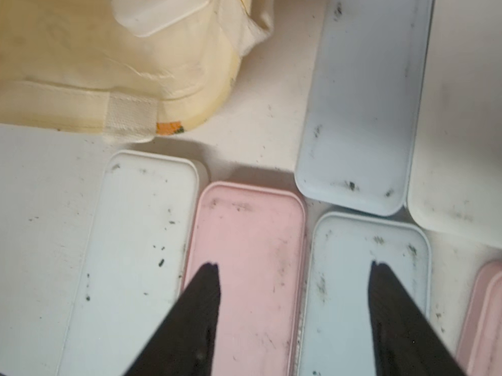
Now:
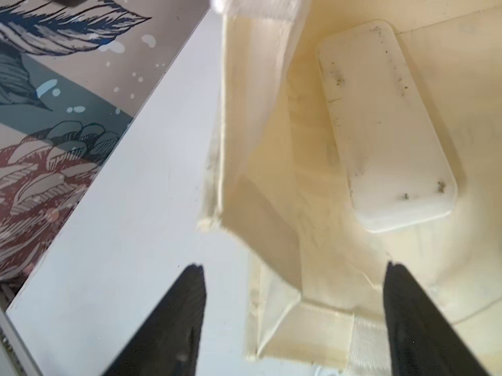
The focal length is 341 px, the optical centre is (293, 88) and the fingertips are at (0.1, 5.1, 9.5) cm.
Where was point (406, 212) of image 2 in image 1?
[163, 5]
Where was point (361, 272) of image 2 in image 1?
[125, 64]
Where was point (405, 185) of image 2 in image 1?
out of view
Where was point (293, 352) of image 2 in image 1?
[30, 121]
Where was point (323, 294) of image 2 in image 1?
[70, 79]
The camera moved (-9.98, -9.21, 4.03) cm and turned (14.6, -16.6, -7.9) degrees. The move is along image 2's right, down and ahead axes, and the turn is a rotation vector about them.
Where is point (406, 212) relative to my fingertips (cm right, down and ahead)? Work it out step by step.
Same point in image 1: (163, 5)
Lens distortion: small, but non-square pixels can throw off triangulation
Estimated depth ~ 27.6 cm
Right of the camera ~ 9.2 cm
Down from the camera ~ 9.4 cm
Offset = (right, down, depth) - fingertips = (9.2, 9.4, 27.6) - (0.1, 5.1, 9.5) = (9.1, 4.3, 18.1) cm
Between the fingers? no
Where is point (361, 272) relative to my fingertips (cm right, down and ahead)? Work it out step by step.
Same point in image 1: (125, 64)
Lens distortion: small, but non-square pixels can throw off triangulation
Estimated depth ~ 26.5 cm
Right of the camera ~ 5.3 cm
Down from the camera ~ 13.4 cm
Offset = (right, down, depth) - fingertips = (5.3, 13.4, 26.5) - (0.1, 5.1, 9.5) = (5.2, 8.3, 17.0) cm
Between the fingers? no
